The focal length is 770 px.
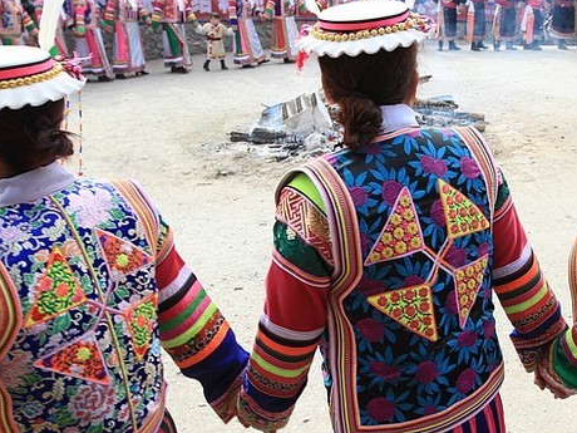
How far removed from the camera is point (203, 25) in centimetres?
1732

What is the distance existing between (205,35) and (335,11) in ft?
51.6

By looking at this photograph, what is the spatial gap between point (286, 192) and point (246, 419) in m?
0.61

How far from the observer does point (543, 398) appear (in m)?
3.22

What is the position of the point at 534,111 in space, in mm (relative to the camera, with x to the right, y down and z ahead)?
(2884, -1240, 8713)

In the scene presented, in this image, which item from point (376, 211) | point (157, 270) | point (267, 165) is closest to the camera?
point (376, 211)

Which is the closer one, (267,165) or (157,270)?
(157,270)

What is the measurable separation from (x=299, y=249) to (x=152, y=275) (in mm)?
393

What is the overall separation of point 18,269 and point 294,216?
508mm

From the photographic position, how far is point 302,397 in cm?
356

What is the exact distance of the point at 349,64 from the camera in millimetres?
1593

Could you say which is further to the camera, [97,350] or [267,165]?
[267,165]

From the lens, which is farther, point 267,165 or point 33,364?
point 267,165

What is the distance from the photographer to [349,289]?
1601 mm

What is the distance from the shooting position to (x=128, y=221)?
5.73 feet

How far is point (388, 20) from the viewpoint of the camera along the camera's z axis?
157 centimetres

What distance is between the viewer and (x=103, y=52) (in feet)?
43.3

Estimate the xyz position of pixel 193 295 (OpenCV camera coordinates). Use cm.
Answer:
(-21, 19, 196)

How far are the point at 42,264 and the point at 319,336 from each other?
0.56 m

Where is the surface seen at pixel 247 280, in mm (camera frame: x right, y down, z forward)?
(-214, 373, 4724)

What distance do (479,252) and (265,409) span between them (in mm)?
614

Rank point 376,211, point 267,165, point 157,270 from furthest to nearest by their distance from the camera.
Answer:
point 267,165, point 157,270, point 376,211

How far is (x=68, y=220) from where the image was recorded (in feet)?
5.38
